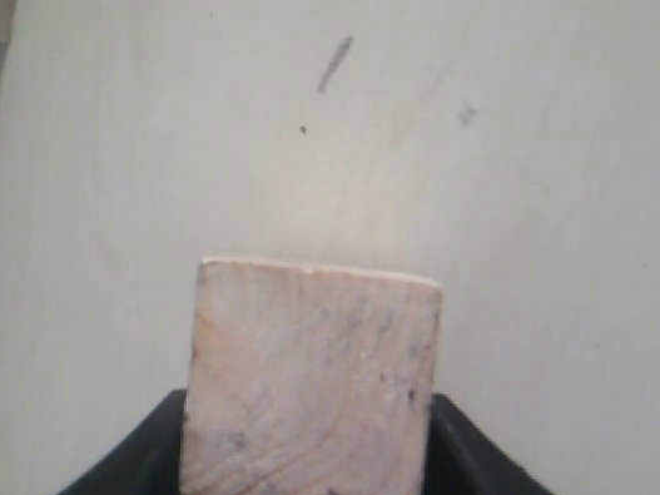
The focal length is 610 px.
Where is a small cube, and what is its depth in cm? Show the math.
Position in the image: (313, 364)
Edges: (190, 379), (429, 404)
Span in pixels = √((429 - 190)² + (404 - 379)²) = 240 px
Real span ≈ 3.6 cm
Distance = focal length × real span / span in pixels = 610 × 3.6 / 240 = 9.2 cm
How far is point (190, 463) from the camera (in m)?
0.093
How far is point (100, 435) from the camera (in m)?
0.162
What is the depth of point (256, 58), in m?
0.143
